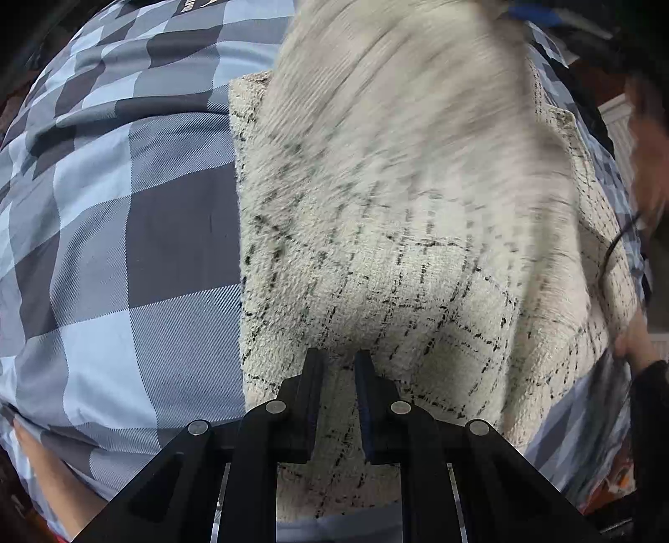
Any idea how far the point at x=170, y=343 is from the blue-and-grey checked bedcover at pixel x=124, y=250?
about 70 mm
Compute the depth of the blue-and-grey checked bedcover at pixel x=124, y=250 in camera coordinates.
about 125 mm
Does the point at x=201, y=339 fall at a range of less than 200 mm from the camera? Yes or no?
yes
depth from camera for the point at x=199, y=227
about 137 mm
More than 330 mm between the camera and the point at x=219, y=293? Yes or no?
no
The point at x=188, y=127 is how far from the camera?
about 129 mm
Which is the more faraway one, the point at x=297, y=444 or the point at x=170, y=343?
the point at x=170, y=343
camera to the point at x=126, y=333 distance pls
about 123 mm
